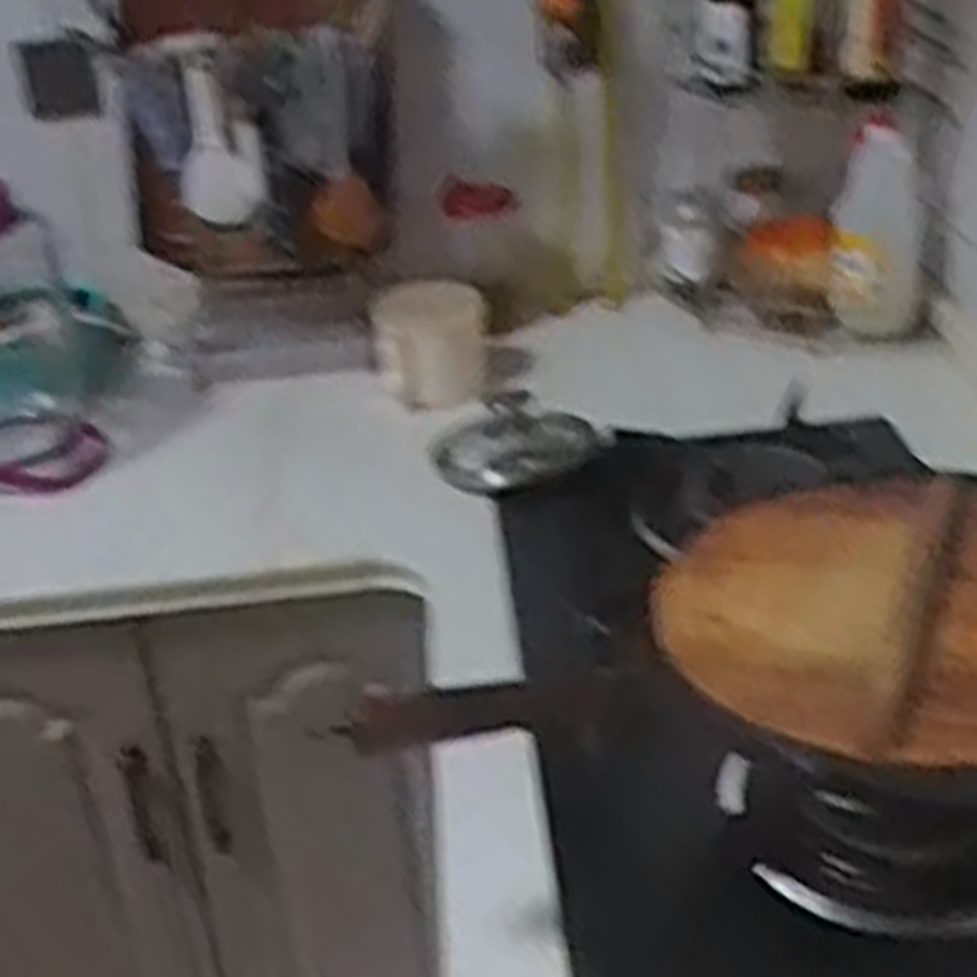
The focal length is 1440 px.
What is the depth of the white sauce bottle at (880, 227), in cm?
159.1
